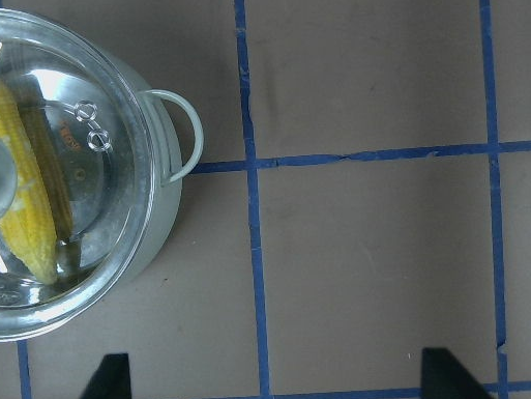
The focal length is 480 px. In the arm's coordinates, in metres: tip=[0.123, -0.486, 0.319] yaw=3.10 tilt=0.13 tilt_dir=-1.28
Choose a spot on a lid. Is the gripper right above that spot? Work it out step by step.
Lid: pixel (99, 198)
Spot straight below the gripper: (264, 254)
Gap right in the image ≈ -0.150 m
Gap up in the image ≈ 0.059 m
Image right, in the arm's axes = (cos(yaw), sin(yaw)) = (cos(3.10), sin(3.10)) = (-0.999, 0.042)
Image up, in the arm's axes = (-sin(yaw), cos(yaw)) = (-0.042, -0.999)
Move = gap right × image right + gap up × image up = -0.150 × (-0.999, 0.042) + 0.059 × (-0.042, -0.999) = (0.147, -0.065) m
Target = tip + move = (0.123, -0.486) + (0.147, -0.065) = (0.270, -0.551) m
Distance to move = √(0.147² + (-0.065)²) = 0.161 m
Lined up (within 0.02 m)? 0.161 ≥ 0.02, so no
